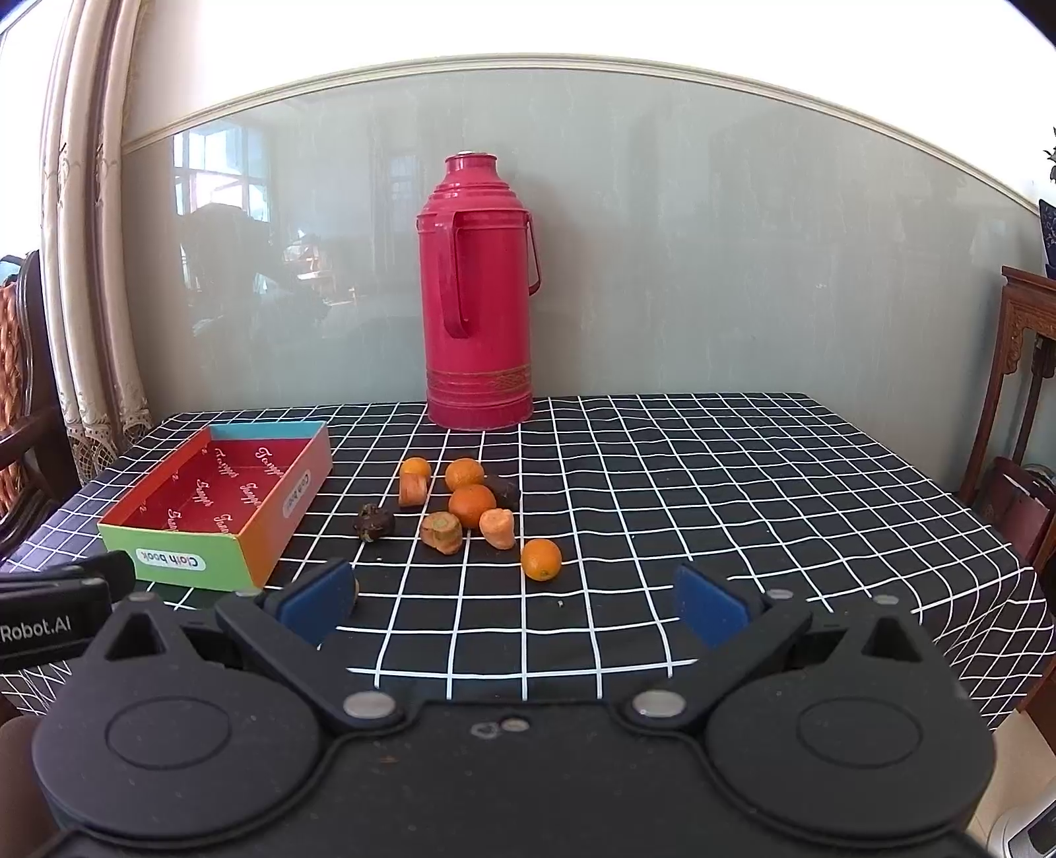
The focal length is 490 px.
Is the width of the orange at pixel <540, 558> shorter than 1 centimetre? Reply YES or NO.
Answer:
NO
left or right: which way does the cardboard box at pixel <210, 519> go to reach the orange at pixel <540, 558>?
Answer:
right
